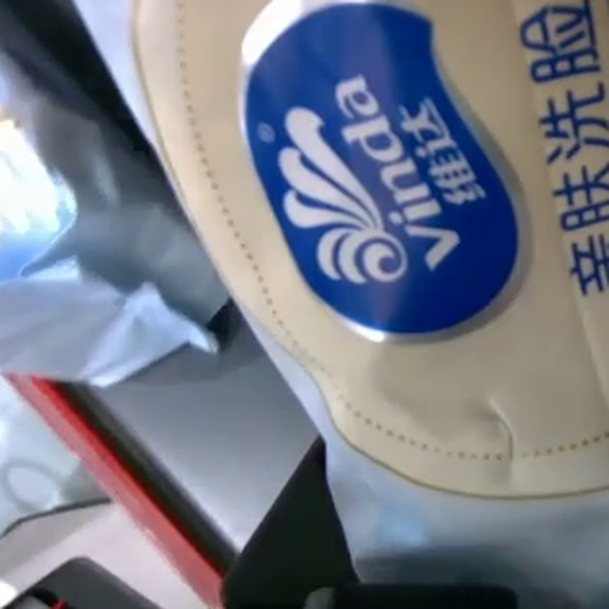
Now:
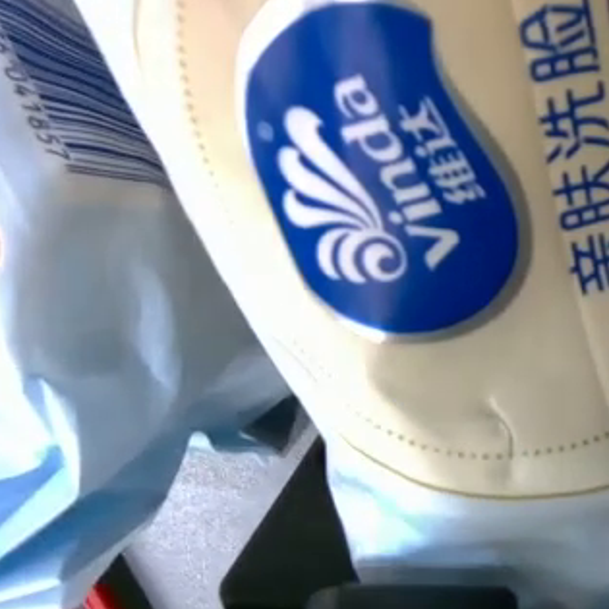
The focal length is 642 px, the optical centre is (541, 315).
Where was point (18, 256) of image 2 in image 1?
[34, 145]
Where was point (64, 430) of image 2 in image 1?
[68, 204]
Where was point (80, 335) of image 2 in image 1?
[68, 171]
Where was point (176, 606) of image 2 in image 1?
[175, 463]
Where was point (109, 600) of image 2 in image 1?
[130, 473]
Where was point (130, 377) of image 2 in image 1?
[96, 193]
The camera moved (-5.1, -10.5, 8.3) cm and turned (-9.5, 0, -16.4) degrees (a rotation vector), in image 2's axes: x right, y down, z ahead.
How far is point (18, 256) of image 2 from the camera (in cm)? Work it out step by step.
Same point in image 1: (34, 145)
Lens distortion: small
With the camera's turn undone = (34, 145) rotated by (9.5, 0, 16.4) degrees = (83, -126)
Parallax in y = -126 - 256 = -382 px
Pixels from centre = -126 - 315 = -441 px
Depth = (focal length · move down - pixels from centre · move ahead) / parallax = (642 · (-10.5) - (-441) · 8.3) / (-382) = (-6741 - (-3660.3)) / (-382) = -3080.7 / (-382) = 8.1 cm
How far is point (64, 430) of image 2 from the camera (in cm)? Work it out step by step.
Same point in image 1: (68, 204)
Lens distortion: small
With the camera's turn undone = (68, 204) rotated by (9.5, 0, 16.4) degrees = (108, -49)
Parallax in y = -49 - 430 = -479 px
Pixels from centre = -49 - 315 = -364 px
Depth = (focal length · move down - pixels from centre · move ahead) / parallax = (642 · (-10.5) - (-364) · 8.3) / (-479) = (-6741 - (-3021.2)) / (-479) = -3719.8 / (-479) = 7.8 cm
